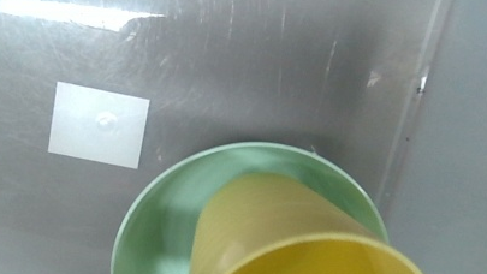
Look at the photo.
Query: Am I right that the white sticker is wider than 0.09 m?
Result: No.
